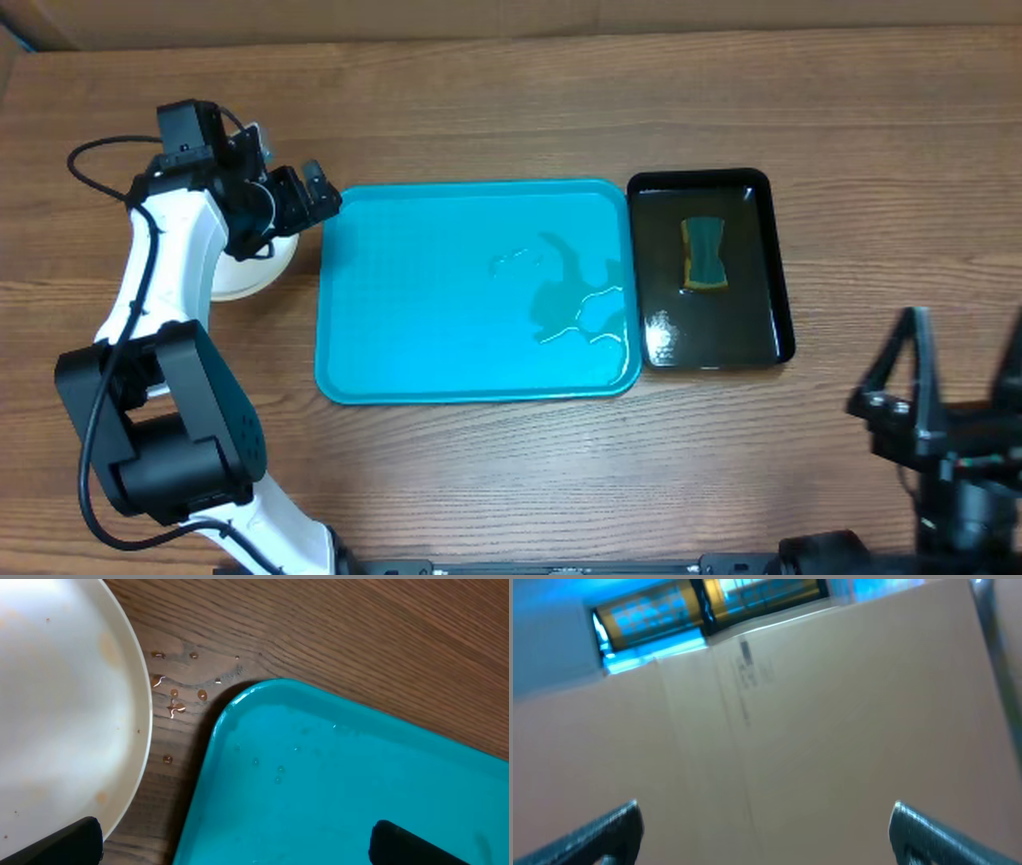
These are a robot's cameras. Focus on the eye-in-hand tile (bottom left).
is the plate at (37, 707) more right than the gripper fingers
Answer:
No.
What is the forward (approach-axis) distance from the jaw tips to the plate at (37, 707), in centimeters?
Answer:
Approx. 6.2 centimeters.
